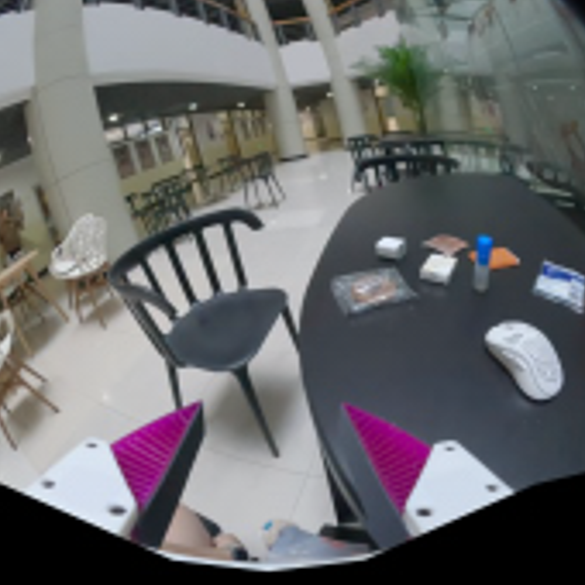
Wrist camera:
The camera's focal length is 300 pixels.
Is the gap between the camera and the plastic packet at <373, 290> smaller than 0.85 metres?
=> Yes
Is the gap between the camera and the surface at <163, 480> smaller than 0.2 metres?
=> Yes
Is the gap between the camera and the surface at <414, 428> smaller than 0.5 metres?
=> Yes
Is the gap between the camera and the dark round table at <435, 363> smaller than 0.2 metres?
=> No
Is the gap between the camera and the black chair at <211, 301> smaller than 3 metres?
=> Yes
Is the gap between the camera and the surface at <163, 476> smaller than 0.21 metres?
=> Yes
